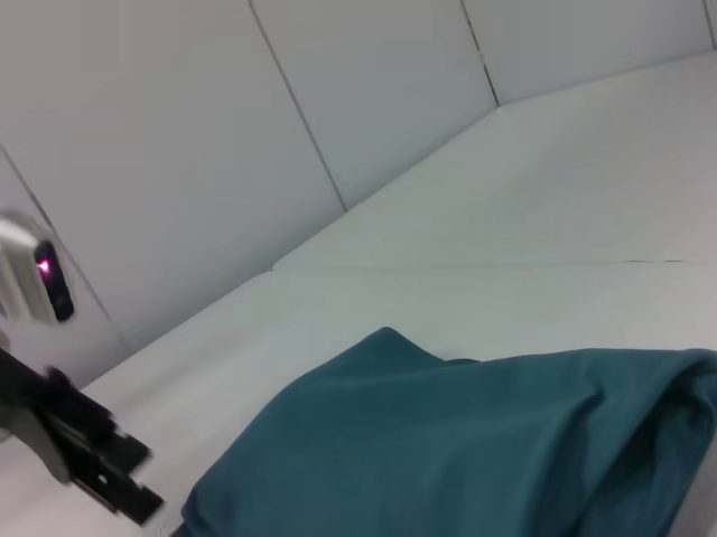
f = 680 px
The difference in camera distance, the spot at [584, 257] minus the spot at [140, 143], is -344 mm.
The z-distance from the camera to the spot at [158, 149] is 925 mm.
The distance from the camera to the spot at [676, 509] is 284 mm.
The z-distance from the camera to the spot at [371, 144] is 1117 mm.
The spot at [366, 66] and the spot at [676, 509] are 935 mm apart.
